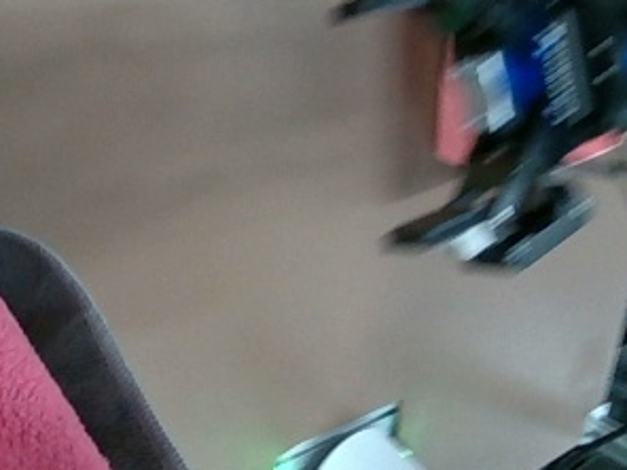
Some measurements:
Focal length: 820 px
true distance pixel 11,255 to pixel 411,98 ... 67.7 centimeters
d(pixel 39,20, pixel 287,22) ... 23.5 centimeters
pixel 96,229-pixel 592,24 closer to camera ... pixel 592,24
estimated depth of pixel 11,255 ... 25.2 centimeters
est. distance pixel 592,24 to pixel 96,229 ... 41.8 centimeters
